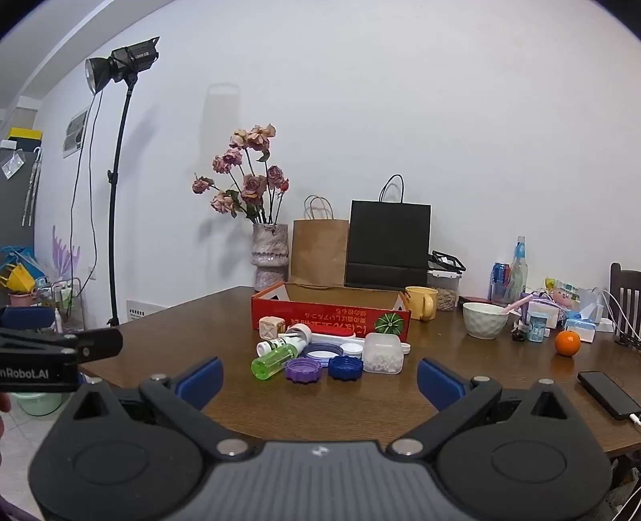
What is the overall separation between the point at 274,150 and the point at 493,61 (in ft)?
3.17

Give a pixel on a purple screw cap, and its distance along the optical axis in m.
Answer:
(303, 370), 0.407 m

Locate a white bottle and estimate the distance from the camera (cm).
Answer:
(279,344), 48.6 cm

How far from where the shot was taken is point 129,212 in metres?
1.29

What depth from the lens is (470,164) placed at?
87.1 centimetres

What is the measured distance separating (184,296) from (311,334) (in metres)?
0.95

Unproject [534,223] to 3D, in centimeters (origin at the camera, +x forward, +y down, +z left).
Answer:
(83.7, -23.0, -74.7)

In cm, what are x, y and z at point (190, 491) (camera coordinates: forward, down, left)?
(4.0, 3.6, 2.3)

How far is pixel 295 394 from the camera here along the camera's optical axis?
14.69 inches

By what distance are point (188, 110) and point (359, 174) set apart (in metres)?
0.89

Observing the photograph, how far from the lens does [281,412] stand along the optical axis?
33.0 cm

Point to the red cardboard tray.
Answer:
(321, 317)

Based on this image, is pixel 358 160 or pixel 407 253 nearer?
pixel 407 253

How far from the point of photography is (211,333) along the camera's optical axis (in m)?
0.58

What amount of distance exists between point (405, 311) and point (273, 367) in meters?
0.31

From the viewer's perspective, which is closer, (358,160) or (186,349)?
(186,349)

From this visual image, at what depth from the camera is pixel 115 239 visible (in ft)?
4.40

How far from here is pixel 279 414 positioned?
327 mm

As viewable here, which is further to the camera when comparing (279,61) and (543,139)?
(279,61)

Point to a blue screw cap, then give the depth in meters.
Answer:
(345, 367), 0.424 meters

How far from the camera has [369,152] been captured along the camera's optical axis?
958 mm
